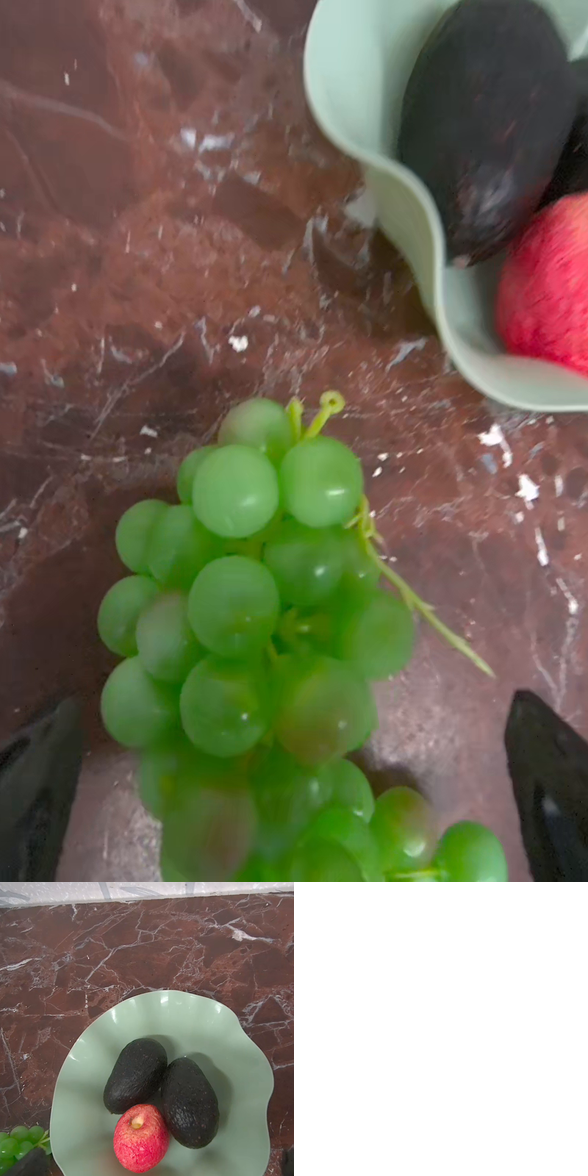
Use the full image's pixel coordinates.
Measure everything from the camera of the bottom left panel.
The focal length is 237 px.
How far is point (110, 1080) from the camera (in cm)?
27.0
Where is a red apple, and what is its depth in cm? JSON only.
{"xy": [141, 1137], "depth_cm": 22.5}
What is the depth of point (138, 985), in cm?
39.4
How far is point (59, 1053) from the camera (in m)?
0.367
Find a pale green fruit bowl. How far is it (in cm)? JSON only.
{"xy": [161, 1016], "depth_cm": 29.9}
